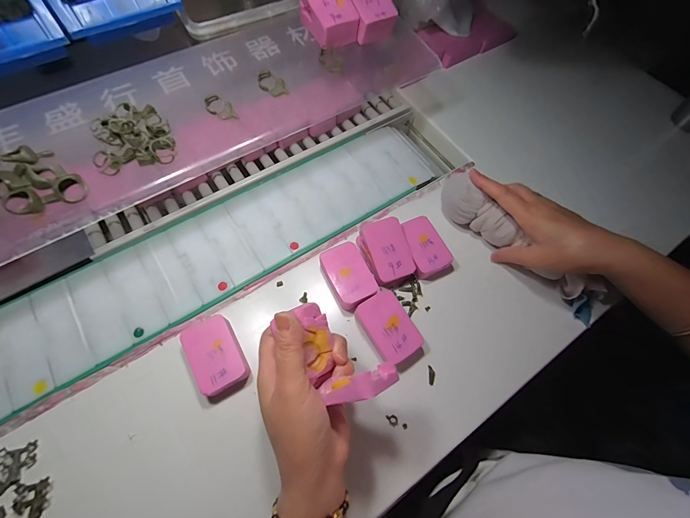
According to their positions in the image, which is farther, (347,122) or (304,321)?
(347,122)

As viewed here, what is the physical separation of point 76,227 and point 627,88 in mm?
951

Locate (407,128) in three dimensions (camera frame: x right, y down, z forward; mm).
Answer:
(104, -215, 524)

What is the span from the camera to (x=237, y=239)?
390mm

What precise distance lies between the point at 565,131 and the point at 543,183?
0.204 metres

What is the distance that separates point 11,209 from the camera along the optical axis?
10.86 inches

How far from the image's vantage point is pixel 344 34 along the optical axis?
396 millimetres

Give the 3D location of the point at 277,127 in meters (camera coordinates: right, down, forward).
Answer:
(-0.093, -0.182, 0.439)

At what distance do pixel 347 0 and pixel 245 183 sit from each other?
25.8 centimetres

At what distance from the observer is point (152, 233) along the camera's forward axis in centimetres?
39.3

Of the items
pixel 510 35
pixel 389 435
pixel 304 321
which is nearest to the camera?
pixel 304 321

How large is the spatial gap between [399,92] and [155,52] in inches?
16.39

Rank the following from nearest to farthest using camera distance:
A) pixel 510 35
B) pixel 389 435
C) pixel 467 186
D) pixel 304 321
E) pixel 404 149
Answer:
pixel 304 321, pixel 389 435, pixel 467 186, pixel 404 149, pixel 510 35

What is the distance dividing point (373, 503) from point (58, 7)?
1.898ft

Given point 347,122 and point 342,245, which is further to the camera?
point 347,122

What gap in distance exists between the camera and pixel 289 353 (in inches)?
9.22

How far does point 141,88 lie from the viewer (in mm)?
356

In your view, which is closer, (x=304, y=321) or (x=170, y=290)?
(x=304, y=321)

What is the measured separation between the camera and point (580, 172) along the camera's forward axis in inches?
34.58

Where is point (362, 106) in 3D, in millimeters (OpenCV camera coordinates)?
(28, -245, 507)

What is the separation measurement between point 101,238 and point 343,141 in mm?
342

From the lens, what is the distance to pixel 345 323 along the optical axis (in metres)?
0.363

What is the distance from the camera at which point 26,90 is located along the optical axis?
1.625 feet
